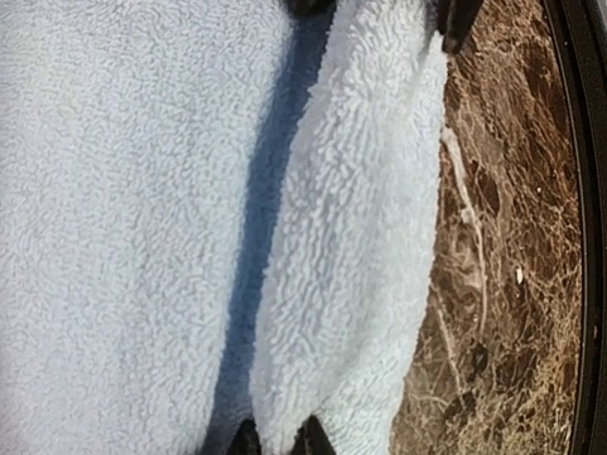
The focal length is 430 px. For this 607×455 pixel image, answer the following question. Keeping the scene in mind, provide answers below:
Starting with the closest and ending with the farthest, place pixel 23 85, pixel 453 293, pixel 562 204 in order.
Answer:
1. pixel 23 85
2. pixel 453 293
3. pixel 562 204

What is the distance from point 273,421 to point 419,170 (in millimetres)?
60

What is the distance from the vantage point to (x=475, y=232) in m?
0.133

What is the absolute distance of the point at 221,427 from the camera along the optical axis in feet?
0.283

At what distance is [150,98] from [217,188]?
0.025 metres

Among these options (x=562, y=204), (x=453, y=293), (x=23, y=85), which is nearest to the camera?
(x=23, y=85)

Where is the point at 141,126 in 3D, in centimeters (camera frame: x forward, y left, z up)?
(8.6, 3.4, 2.1)

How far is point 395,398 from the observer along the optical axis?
3.74 inches

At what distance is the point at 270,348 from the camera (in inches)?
3.14

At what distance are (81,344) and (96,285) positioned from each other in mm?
13

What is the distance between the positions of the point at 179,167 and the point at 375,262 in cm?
4.5

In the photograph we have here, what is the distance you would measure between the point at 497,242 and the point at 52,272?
13.1 centimetres

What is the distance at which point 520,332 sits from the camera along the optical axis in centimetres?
13.8

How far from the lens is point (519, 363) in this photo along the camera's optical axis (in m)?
0.137

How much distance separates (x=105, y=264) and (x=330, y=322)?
0.046 meters

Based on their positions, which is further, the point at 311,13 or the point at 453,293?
the point at 453,293

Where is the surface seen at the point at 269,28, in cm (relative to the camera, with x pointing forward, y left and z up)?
(9.4, 0.8, 4.7)

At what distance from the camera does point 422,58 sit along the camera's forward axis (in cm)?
8.7

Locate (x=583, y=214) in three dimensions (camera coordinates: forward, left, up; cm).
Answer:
(15.6, -11.8, 0.4)

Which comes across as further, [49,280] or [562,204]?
[562,204]

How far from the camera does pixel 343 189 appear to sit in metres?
0.079

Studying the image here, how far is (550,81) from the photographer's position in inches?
6.16

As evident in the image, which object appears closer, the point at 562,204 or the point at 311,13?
the point at 311,13
